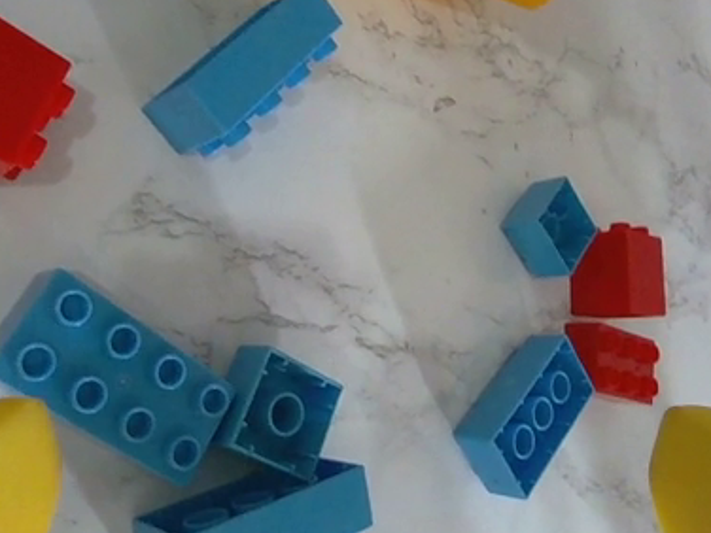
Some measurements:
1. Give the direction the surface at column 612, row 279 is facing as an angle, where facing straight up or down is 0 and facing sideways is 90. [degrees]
88
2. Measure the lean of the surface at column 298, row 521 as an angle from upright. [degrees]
89
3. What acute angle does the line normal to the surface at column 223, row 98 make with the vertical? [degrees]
1
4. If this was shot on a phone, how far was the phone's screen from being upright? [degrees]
51
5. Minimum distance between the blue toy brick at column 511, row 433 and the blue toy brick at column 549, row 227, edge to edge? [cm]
2.8
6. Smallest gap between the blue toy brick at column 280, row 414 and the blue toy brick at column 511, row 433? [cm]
7.5
